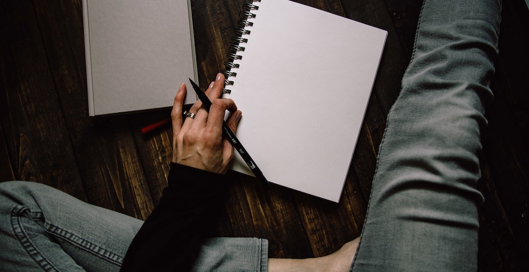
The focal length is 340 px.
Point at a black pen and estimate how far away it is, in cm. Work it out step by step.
Location: (230, 136)
Opposite edges: (189, 79), (266, 182)
Apparent size = sqrt((266 - 189)^2 + (182 - 79)^2) = 129 px
Actual size ≈ 18.8 cm
Depth = focal length * actual size / apparent size = 340 * 18.8 / 129 = 49.6 cm
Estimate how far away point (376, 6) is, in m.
0.544
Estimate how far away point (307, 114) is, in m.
0.513
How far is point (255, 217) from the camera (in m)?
0.531
